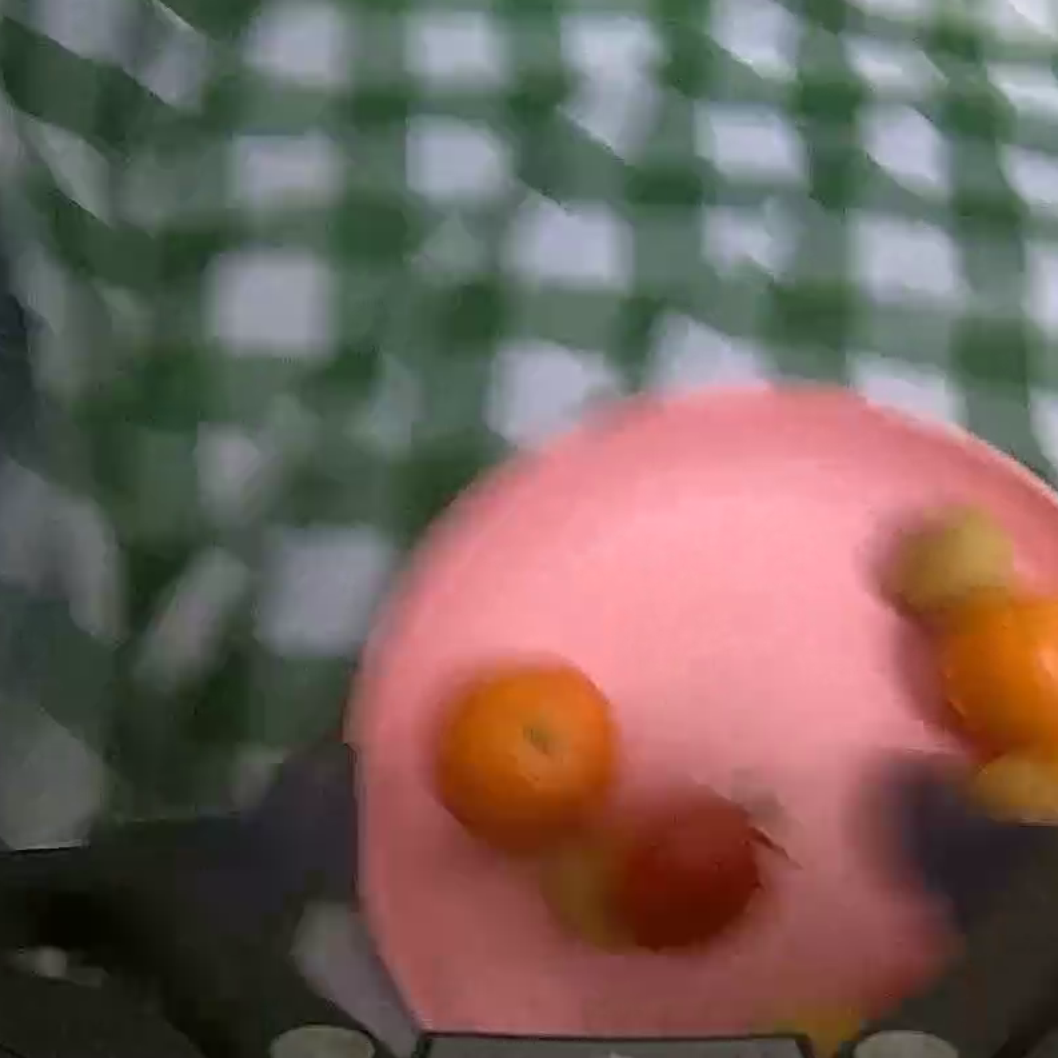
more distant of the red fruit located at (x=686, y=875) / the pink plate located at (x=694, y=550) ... pink plate
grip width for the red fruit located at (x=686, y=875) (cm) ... 3
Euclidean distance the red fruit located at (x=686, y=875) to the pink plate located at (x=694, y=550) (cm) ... 8
